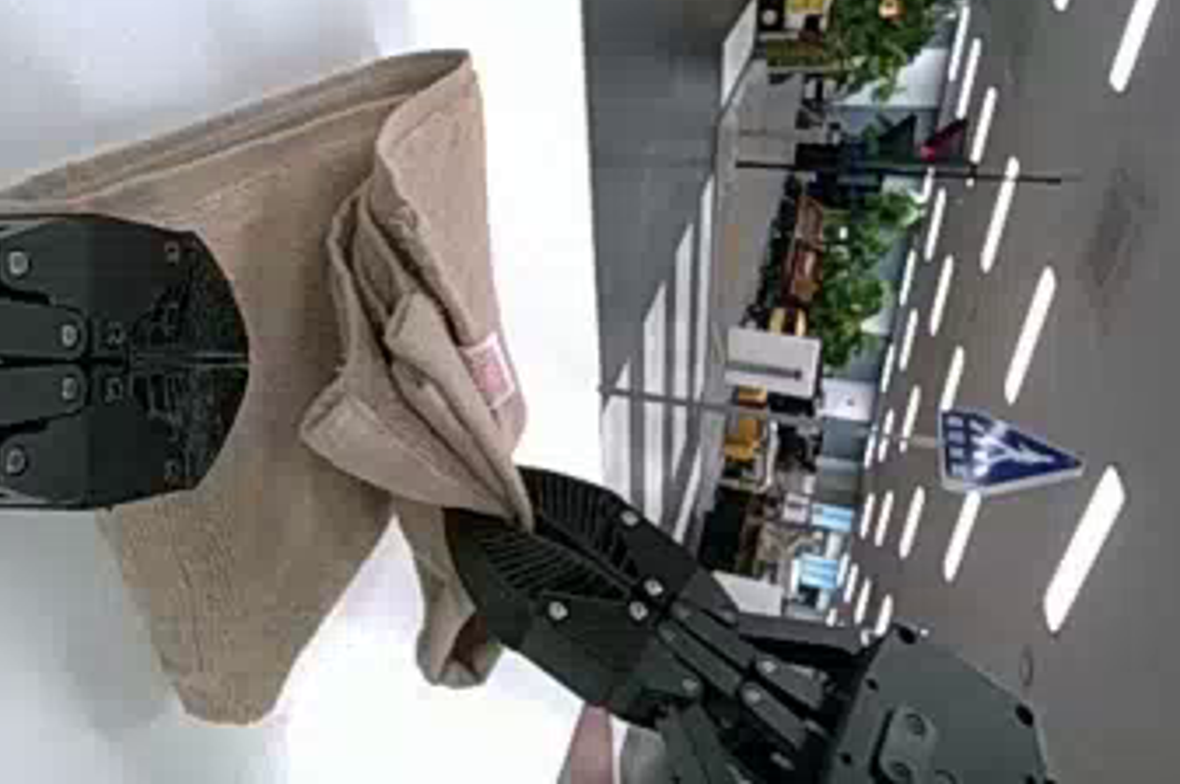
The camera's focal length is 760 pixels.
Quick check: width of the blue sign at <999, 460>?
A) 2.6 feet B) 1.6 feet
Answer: B) 1.6 feet
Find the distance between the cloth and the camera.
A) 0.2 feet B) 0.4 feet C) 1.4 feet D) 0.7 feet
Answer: D) 0.7 feet
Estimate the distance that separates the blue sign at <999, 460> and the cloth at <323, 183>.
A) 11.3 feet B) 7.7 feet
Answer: A) 11.3 feet
